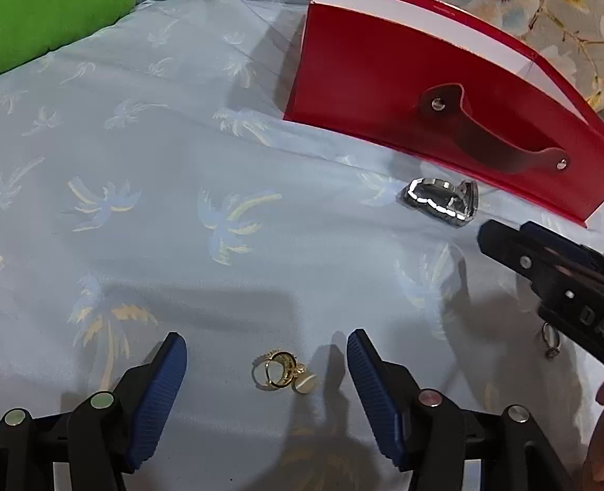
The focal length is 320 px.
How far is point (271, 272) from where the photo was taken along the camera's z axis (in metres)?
0.146

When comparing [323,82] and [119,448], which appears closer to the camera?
[119,448]

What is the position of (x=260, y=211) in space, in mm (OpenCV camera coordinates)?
(-21, -17, 165)

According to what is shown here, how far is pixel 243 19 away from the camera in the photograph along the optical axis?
1.027ft

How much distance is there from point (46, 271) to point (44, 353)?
0.043 meters

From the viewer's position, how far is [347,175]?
0.192 meters

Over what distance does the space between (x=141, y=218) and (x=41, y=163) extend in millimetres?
103

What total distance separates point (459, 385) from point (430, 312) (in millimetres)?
40

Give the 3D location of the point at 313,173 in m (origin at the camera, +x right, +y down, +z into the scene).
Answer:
(0.007, -0.042, 0.188)

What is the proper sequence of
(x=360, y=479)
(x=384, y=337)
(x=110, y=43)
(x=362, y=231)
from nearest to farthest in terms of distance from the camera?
(x=360, y=479) → (x=384, y=337) → (x=362, y=231) → (x=110, y=43)

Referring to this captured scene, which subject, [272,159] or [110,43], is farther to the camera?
[110,43]

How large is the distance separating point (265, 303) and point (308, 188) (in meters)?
0.074

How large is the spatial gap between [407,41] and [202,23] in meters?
0.266

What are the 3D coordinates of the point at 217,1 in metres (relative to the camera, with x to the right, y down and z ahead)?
(-0.098, -0.316, 0.319)

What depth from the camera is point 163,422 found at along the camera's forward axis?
8.2 cm

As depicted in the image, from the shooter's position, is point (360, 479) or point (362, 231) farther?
point (362, 231)

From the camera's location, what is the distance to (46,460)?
0.049 metres

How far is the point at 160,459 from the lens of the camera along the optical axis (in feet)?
0.299

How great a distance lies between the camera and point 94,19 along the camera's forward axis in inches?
11.56

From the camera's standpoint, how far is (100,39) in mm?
281

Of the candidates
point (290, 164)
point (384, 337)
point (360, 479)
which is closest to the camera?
point (360, 479)

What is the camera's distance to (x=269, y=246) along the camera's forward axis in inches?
6.06

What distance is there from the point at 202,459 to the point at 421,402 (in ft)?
0.260
